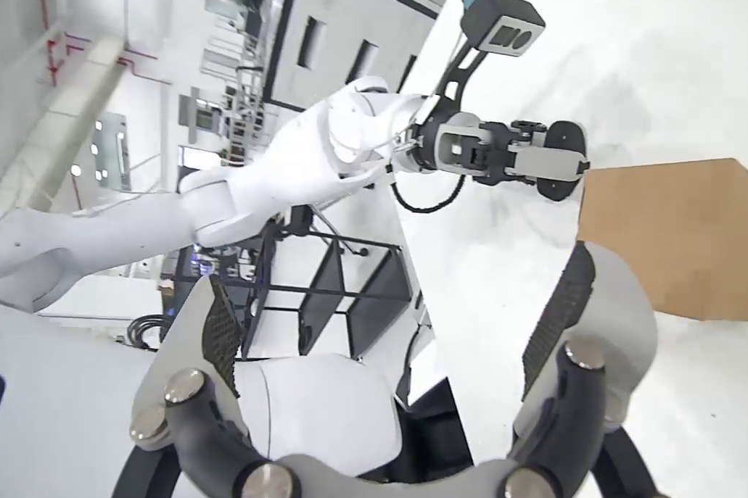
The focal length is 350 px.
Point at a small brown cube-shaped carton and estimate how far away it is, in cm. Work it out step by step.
Position in the image: (690, 228)
Opposite edges: (665, 312), (683, 163)
Apparent size = sqrt((683 - 665)^2 + (312 - 163)^2) = 150 px
Physical size ≈ 8.0 cm
Depth = focal length * physical size / apparent size = 350 * 8.0 / 150 = 18.7 cm
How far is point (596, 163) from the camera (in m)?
0.312
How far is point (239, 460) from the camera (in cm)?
6.3
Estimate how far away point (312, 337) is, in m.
1.807
